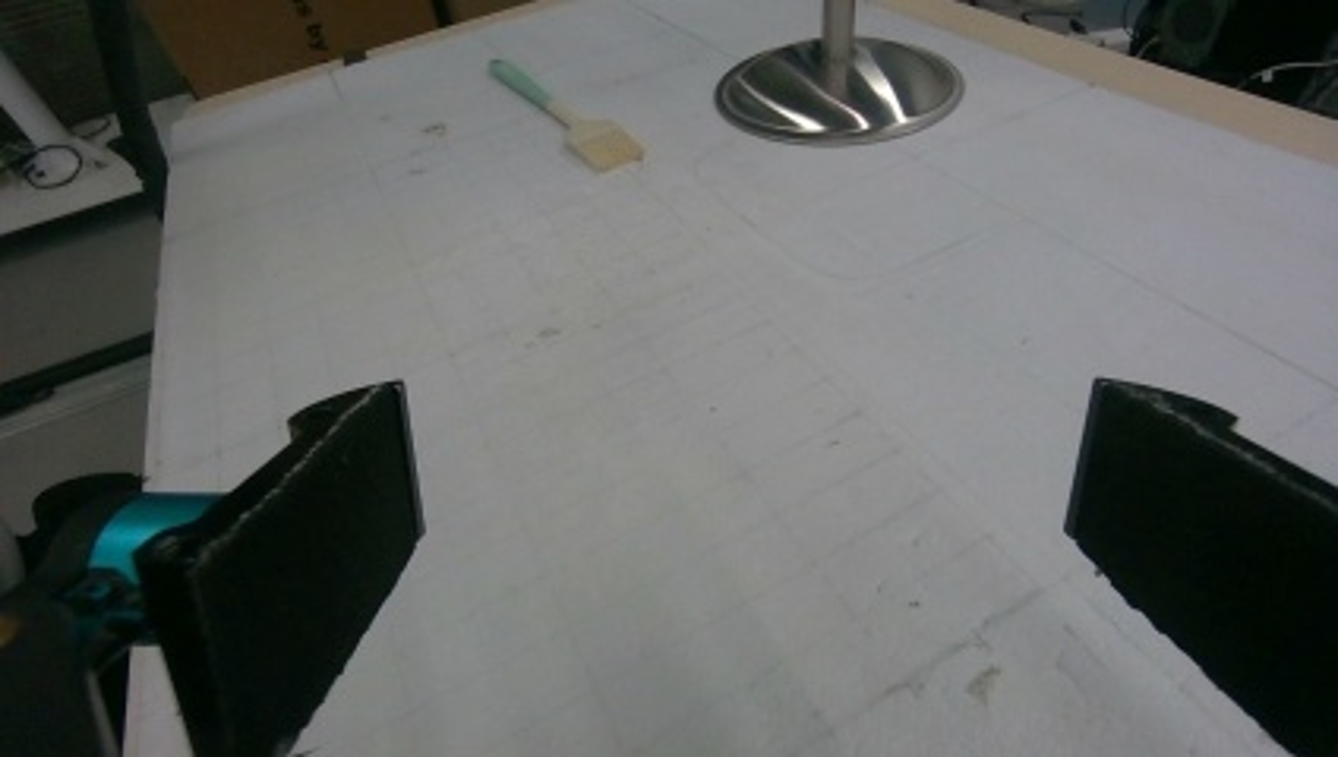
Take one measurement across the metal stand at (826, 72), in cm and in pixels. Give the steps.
Actual size ≈ 13.5 cm
Edges: (730, 72), (954, 72)
Size in pixels = 954 − 730 = 224 px
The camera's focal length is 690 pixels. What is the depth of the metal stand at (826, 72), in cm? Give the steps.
Distance = focal length × actual size ÷ size in pixels = 690 × 13.5 ÷ 224 = 41.6 cm
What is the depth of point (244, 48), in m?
1.578
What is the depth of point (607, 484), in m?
0.229
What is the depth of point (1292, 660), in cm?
5.4
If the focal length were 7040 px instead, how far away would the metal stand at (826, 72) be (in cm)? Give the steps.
Distance = focal length × actual size ÷ size in pixels = 7040 × 13.5 ÷ 224 = 424.3 cm
